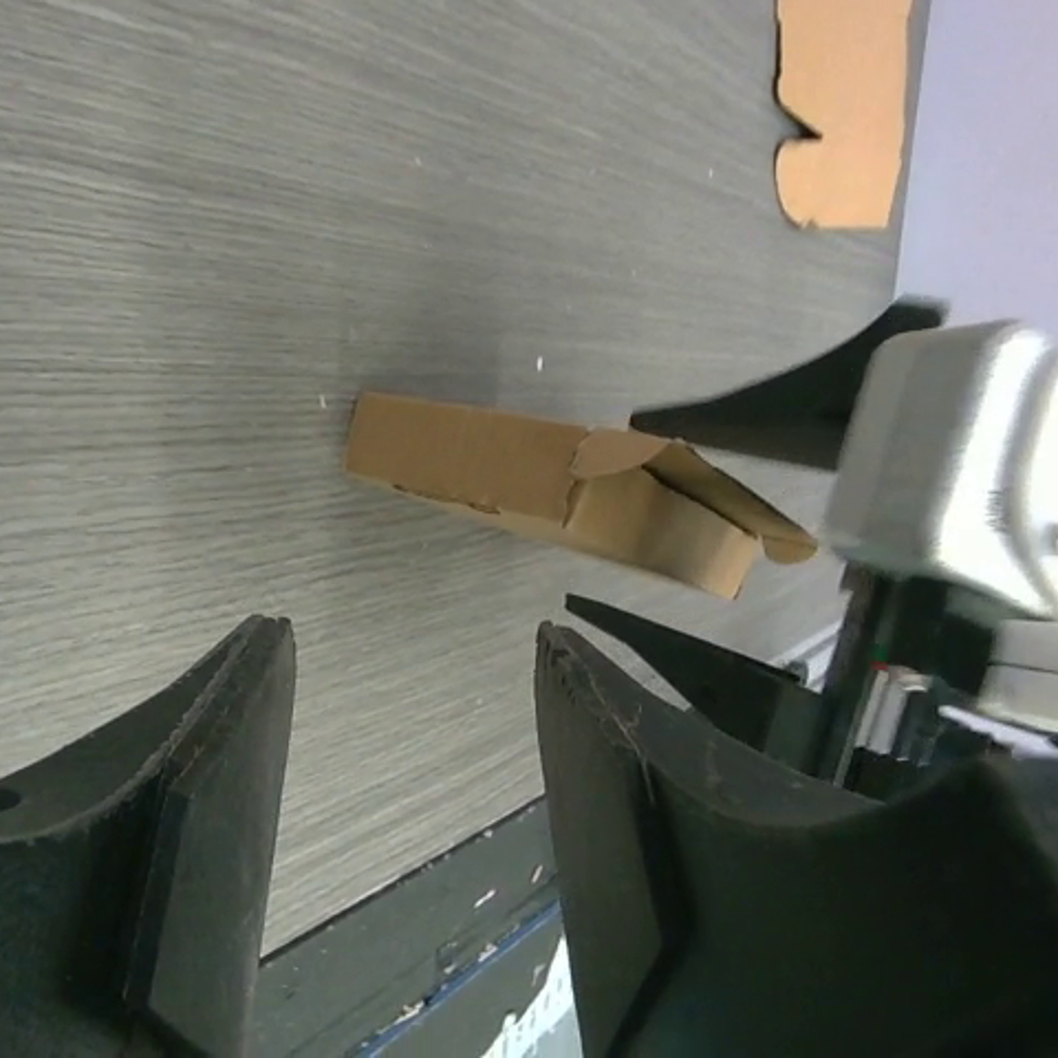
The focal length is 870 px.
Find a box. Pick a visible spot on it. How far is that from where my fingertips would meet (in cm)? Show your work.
Where the fingertips would meet: at (412, 640), depth ≈ 14.9 cm
Box: at (629, 497), depth ≈ 23.2 cm
Forward = object depth − fingertip depth = 23.2 − 14.9 = 8.3 cm
Right of the fingertips ≈ 5.6 cm
Down from the fingertips ≈ -2.8 cm
Distance = √(forward² + right² + down²) = √(8.3² + 5.6² + (-2.8)²) = 10.4 cm
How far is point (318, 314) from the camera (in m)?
0.25
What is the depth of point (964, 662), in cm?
19.5
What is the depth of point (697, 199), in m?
0.42
